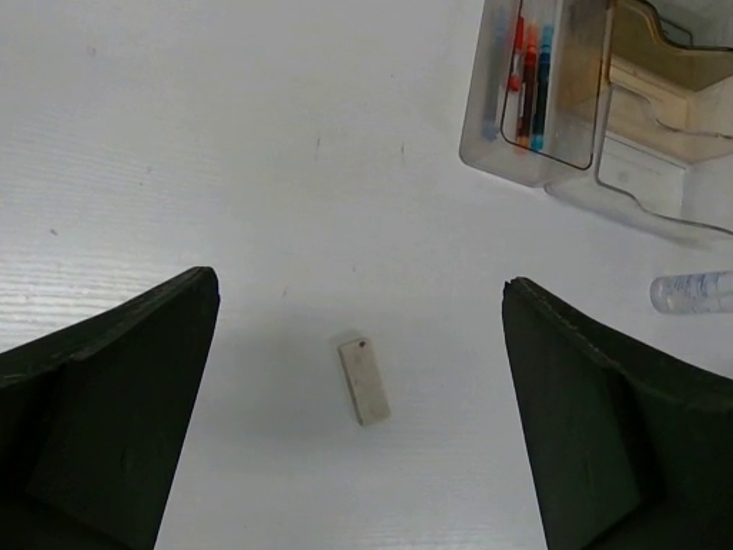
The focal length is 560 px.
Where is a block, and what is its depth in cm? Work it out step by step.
Location: (358, 358)
Endpoints: (353, 341), (375, 422)
Size in pixels = sqrt((375 - 353)**2 + (422 - 341)**2) = 84 px
Real size ~ 5.5 cm
Depth = focal length * real size / size in pixels = 560 * 5.5 / 84 = 36.7 cm
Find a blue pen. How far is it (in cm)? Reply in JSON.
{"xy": [539, 120], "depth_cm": 45.6}
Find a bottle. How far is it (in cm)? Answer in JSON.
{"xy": [716, 291], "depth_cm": 42.2}
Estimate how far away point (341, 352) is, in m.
0.366
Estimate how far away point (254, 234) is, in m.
0.365
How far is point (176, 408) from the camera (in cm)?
12.2
